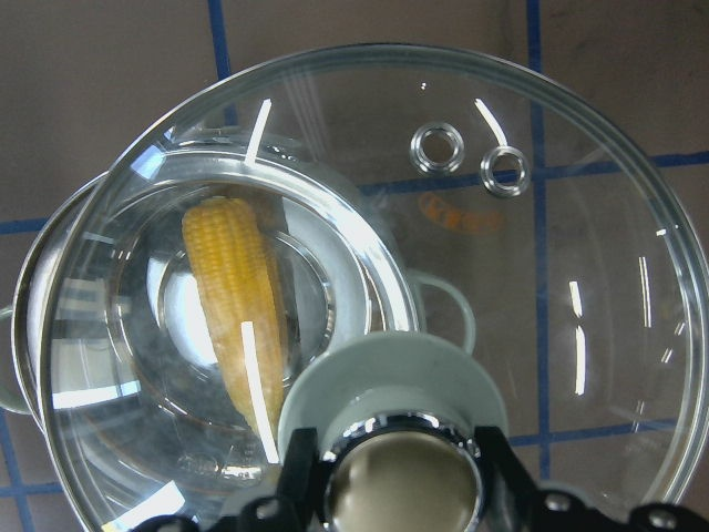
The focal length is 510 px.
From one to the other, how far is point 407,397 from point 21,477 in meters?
0.474

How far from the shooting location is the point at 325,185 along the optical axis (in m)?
0.267

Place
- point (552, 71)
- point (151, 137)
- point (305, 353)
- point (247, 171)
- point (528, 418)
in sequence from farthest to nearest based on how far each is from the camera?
1. point (528, 418)
2. point (552, 71)
3. point (305, 353)
4. point (247, 171)
5. point (151, 137)

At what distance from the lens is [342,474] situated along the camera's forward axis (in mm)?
130

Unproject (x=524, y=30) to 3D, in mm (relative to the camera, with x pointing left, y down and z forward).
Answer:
(-125, -178, 392)

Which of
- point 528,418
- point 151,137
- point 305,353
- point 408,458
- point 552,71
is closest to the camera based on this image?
point 408,458

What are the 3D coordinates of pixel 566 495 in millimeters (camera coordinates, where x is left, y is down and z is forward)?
(-45, 51, 111)

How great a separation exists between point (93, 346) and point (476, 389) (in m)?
0.159

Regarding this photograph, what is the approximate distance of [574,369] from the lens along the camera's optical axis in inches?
17.68

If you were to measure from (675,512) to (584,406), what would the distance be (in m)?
0.386

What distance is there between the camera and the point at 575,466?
1.533 feet

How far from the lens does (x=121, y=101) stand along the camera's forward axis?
0.396m

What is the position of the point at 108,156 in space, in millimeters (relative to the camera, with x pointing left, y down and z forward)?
(200, -84, 405)

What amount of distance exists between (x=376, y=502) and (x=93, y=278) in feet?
0.492

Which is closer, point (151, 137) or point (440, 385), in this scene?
point (440, 385)

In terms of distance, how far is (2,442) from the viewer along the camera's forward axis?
1.484 feet

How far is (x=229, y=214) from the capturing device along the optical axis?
274 mm

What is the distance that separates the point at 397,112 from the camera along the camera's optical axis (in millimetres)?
392

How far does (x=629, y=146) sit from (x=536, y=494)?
0.136 m

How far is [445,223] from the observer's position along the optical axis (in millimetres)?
425

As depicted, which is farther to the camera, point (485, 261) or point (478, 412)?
point (485, 261)

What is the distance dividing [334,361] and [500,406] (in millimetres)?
55

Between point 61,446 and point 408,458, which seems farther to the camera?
point 61,446
